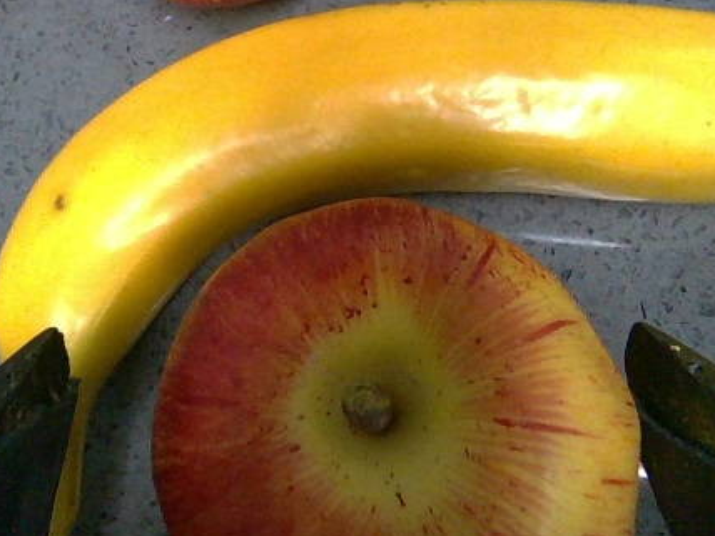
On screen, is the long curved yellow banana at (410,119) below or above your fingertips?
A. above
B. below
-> A
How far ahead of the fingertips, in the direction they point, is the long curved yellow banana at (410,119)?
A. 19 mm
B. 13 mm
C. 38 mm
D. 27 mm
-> C
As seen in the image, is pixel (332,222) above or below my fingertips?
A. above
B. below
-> A
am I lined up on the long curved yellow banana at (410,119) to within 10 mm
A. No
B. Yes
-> A
